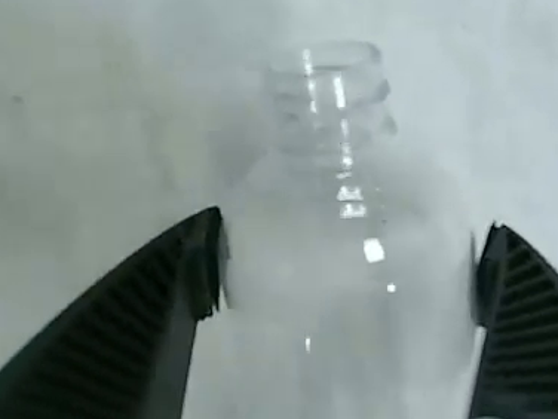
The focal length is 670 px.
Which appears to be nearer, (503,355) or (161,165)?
(503,355)

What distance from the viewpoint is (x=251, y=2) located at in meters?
0.144

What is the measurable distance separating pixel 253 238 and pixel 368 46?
50mm

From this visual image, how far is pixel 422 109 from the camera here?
5.97 inches

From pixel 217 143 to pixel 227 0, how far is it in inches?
1.26

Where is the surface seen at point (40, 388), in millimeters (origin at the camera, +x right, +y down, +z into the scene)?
(-32, 24, 91)

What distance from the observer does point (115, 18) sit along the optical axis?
14.6 cm

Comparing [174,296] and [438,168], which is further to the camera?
[438,168]

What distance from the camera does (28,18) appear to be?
0.146 meters

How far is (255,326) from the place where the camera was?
156mm

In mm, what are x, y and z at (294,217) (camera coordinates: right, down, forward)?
(3, 2, 149)

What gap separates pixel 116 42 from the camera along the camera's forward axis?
0.147 m

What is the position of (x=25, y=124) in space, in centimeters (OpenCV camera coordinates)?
(-5.8, -2.0, 15.3)

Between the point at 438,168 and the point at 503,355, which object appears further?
the point at 438,168

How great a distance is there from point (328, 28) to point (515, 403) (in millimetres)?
88

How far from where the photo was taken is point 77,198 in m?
0.158

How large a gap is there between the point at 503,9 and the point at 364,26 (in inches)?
1.22

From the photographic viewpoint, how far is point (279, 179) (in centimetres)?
15.0

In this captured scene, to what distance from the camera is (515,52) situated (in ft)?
0.485

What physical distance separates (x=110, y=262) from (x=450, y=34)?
9.5cm
